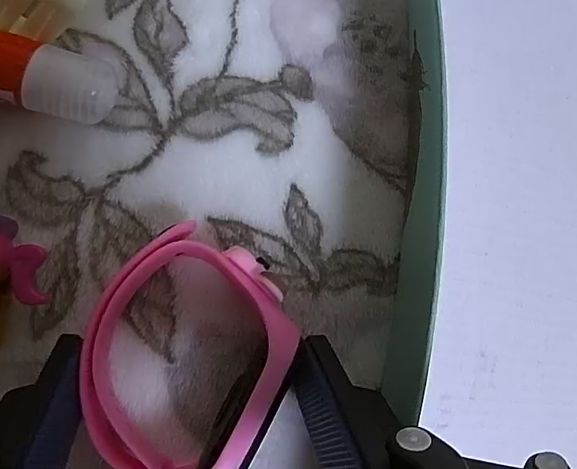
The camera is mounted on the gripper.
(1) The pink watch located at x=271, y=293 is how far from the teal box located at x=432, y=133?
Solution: My estimate is 2.2 inches.
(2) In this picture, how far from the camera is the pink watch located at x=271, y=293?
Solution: That's 4.5 inches.
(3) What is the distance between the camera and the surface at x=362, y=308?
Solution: Approximately 5.2 inches.
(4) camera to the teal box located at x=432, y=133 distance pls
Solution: Maybe 4.7 inches.
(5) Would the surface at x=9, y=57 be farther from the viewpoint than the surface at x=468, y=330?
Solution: no
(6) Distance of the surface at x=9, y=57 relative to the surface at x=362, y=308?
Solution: About 4.6 inches.
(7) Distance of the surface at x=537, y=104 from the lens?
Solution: Close to 6.1 inches.
